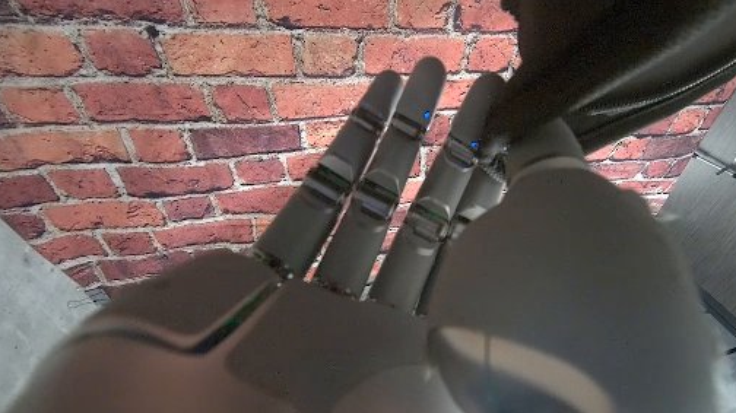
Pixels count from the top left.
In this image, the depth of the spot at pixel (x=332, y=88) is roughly 591 millimeters.
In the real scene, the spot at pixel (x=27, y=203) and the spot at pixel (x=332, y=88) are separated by 579 millimeters, point to point.
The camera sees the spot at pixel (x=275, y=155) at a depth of 661 millimeters.
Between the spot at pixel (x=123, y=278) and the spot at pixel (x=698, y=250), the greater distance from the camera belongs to the spot at pixel (x=698, y=250).
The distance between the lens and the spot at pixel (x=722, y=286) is 1478 millimeters.
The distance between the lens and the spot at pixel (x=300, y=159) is 674 millimeters.
